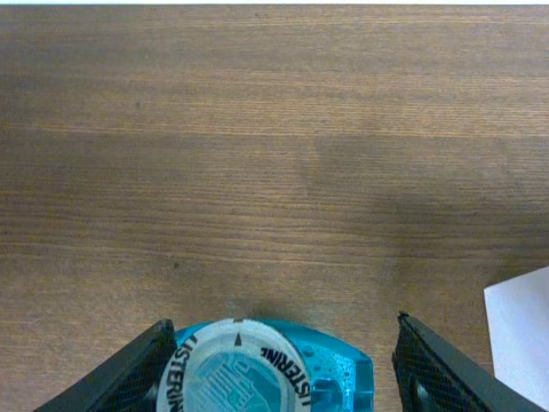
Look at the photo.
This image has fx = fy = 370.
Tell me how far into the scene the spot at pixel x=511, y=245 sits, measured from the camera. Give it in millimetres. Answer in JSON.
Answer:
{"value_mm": 255}
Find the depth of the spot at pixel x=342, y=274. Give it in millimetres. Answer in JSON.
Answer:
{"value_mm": 256}
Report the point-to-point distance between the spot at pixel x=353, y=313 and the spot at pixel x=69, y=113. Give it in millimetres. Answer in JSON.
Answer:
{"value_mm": 285}
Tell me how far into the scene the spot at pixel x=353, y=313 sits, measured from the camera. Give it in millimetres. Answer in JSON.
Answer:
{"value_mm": 246}
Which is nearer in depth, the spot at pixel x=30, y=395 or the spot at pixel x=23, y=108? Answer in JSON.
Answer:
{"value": "spot at pixel x=30, y=395"}
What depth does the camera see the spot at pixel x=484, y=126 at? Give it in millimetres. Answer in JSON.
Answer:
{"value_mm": 293}
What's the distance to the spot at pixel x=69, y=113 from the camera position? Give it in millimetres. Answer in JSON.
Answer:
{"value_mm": 324}
